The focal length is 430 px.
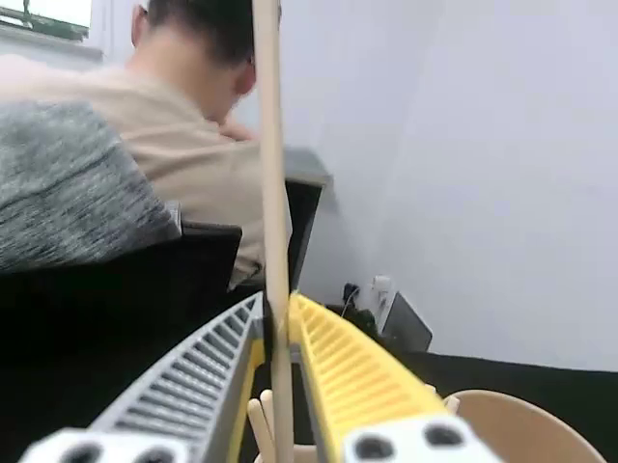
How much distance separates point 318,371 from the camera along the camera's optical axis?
10.1 cm

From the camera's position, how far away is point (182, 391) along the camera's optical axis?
9.1cm

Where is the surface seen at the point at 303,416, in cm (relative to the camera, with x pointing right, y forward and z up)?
(-0.4, 44.6, -19.1)

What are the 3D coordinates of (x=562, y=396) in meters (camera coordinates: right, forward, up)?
(0.311, 0.534, -0.205)

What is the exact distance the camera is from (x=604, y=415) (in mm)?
511

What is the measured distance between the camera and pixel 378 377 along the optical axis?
9.7cm

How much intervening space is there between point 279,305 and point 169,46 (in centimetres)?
50.1

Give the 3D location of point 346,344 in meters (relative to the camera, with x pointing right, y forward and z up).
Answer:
(0.010, 0.109, -0.029)

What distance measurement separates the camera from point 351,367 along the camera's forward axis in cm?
10.1

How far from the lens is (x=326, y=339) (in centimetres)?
11.3

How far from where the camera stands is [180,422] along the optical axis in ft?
0.271

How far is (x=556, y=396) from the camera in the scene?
534mm

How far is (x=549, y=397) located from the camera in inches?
20.90
